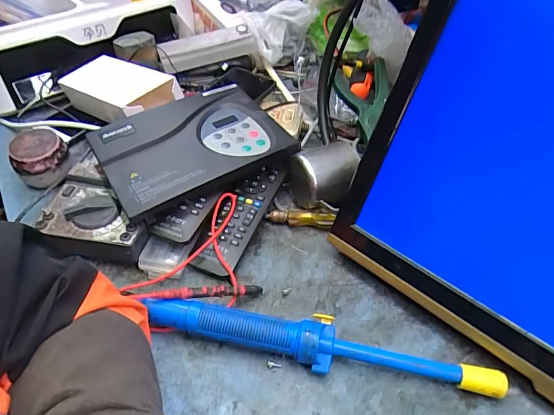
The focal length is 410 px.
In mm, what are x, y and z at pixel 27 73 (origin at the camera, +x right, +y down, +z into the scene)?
(-347, -186, 570)

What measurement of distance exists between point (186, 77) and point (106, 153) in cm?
26.3

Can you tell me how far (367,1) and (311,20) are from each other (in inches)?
6.50

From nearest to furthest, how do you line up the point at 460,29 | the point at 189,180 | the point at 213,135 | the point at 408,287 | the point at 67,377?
the point at 67,377 → the point at 460,29 → the point at 408,287 → the point at 189,180 → the point at 213,135

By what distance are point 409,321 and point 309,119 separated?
11.97 inches

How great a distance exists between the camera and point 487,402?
0.328 m

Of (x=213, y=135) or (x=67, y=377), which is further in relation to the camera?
(x=213, y=135)

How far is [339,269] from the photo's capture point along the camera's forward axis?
16.68 inches

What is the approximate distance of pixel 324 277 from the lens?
0.415 metres

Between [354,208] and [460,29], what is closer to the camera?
[460,29]

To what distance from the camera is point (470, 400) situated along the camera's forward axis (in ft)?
1.077

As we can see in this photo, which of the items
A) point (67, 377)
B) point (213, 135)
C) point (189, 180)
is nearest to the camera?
point (67, 377)

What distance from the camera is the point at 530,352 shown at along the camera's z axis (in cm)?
31.9

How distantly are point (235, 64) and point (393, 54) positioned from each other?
273 mm

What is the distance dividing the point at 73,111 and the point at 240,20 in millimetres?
295

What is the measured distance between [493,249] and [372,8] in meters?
0.409

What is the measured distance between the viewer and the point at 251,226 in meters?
0.435

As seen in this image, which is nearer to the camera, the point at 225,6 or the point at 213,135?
the point at 213,135

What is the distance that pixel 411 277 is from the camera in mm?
368

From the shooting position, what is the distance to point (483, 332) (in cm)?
33.7

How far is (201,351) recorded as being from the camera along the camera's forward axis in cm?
35.9

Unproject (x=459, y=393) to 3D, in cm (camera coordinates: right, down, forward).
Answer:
(14.8, 15.1, 33.2)

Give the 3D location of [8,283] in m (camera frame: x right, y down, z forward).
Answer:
(-0.155, 0.044, 0.236)
